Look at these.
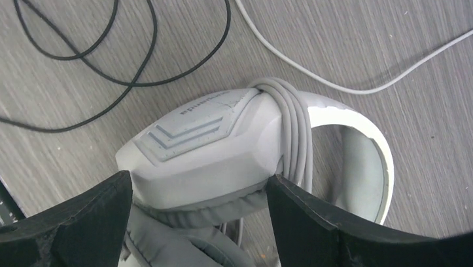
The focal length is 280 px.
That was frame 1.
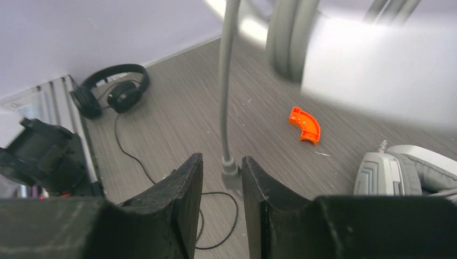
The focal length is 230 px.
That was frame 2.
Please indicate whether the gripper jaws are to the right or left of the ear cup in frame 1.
left
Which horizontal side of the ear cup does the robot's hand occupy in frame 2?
right
